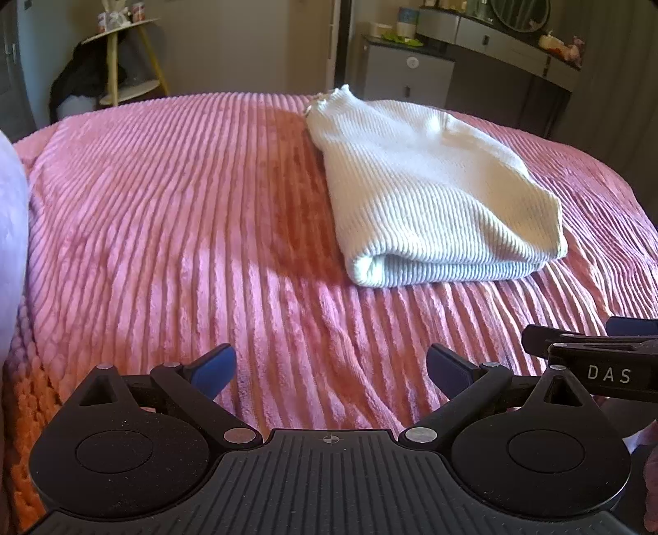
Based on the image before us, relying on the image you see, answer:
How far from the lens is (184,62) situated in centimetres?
136.9

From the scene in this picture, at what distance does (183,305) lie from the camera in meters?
0.19

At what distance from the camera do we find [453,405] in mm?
74

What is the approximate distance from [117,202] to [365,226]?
0.26 meters

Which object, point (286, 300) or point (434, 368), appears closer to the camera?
point (434, 368)

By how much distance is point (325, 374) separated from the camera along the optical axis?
0.584ft

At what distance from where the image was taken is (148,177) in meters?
0.29

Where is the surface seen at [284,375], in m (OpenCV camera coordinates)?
(-0.027, 0.059, 0.174)

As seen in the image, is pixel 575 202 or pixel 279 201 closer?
pixel 279 201

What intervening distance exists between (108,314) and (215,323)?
0.287 ft

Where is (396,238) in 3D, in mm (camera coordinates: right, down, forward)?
(42, -23, 191)

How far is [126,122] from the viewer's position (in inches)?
15.35

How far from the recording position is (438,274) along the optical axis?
218 mm

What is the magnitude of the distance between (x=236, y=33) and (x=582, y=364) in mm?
1945

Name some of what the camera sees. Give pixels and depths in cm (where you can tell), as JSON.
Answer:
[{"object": "pale pillow", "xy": [10, 222]}, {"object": "folded white ribbed sweater", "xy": [427, 189], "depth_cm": 20.5}, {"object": "yellow-legged round shelf", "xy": [131, 58], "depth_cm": 123.9}, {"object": "pink ribbed bedspread", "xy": [185, 214], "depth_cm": 25.3}]

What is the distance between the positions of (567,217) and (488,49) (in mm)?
1216

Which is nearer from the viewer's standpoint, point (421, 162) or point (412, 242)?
point (412, 242)

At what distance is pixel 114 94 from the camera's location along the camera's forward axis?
1.09 m
